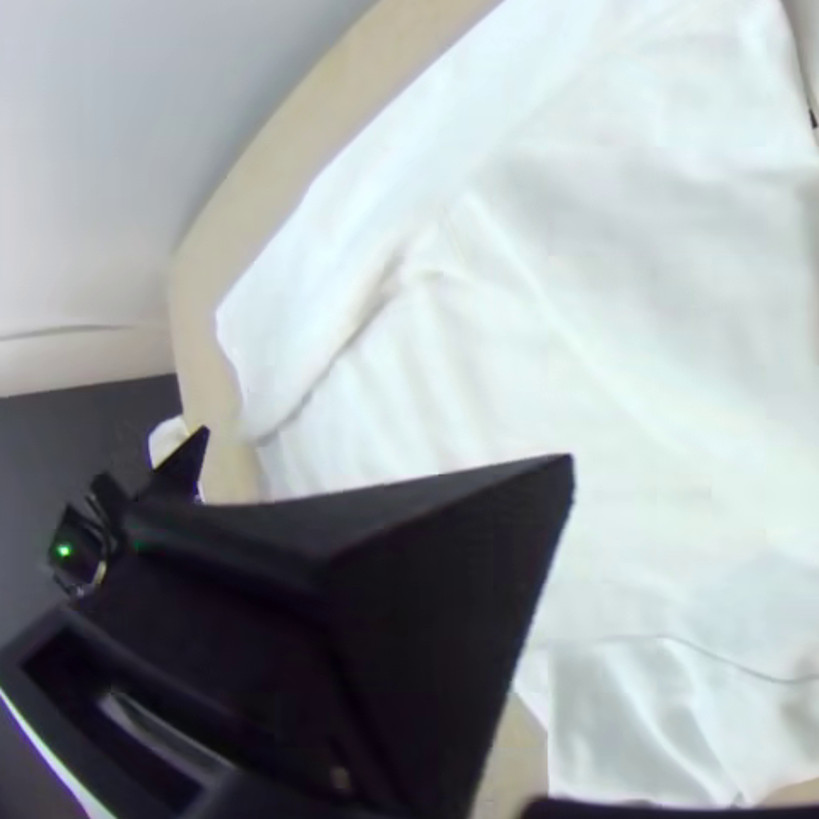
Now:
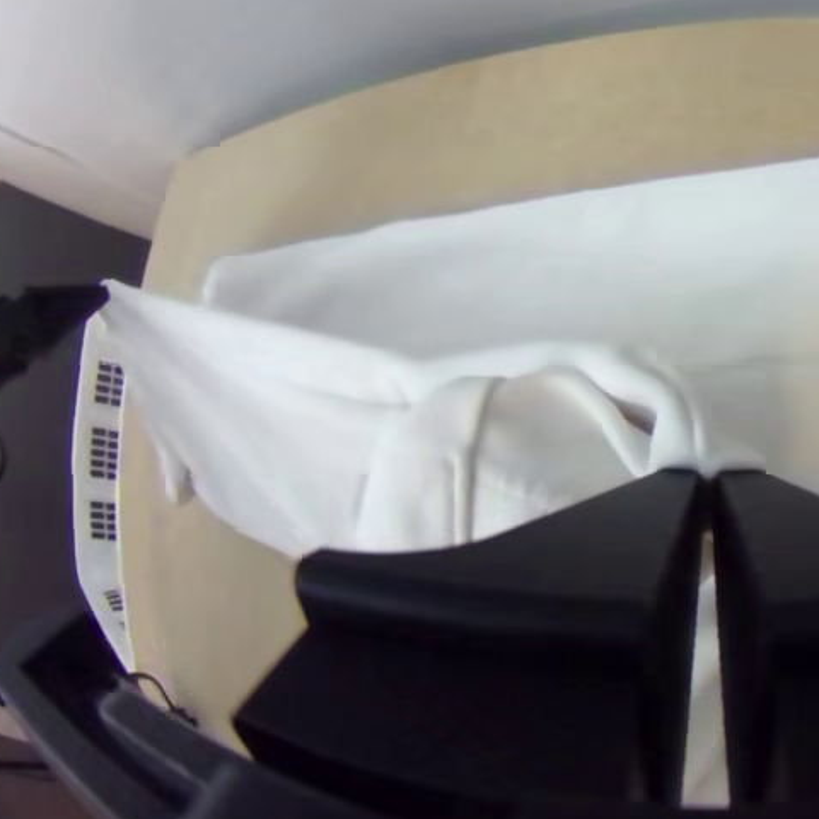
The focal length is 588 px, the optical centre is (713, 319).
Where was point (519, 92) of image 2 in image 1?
[374, 39]
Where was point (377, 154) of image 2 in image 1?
[300, 143]
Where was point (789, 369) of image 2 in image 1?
[576, 88]
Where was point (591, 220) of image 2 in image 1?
[437, 83]
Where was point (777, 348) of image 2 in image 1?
[566, 81]
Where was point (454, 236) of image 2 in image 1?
[361, 153]
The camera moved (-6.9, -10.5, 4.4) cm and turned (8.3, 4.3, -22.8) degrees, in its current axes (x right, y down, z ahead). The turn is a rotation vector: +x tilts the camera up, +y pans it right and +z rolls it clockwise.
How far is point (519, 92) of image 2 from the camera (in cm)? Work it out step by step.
Match in image 1: (374, 39)
Lens distortion: too large to triangulate
Depth by eye ≈ 30.4 cm
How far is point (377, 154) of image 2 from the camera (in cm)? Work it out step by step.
Match in image 1: (300, 143)
Lens distortion: too large to triangulate
Depth by eye ≈ 33.5 cm
